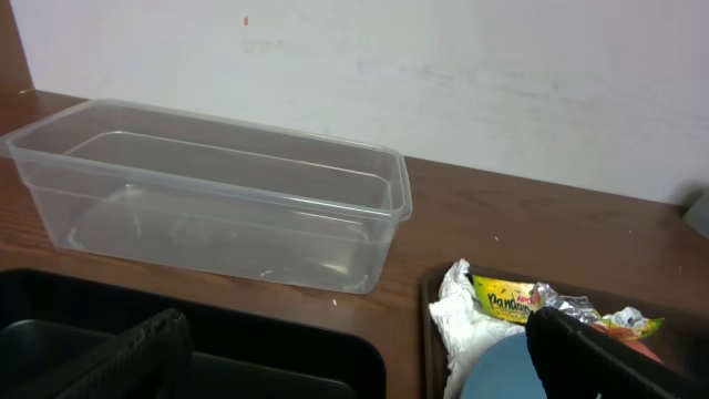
Q1. If you guide a person sharing the camera's view toward the blue plate @ (503, 378) by clock directions, with 12 straight ahead, is it closer to 3 o'clock or 9 o'clock?
A1. 3 o'clock

Q2. If we cropped this photo down to only its right half, would the part of the blue plate @ (503, 378) still be in it?
A2. yes

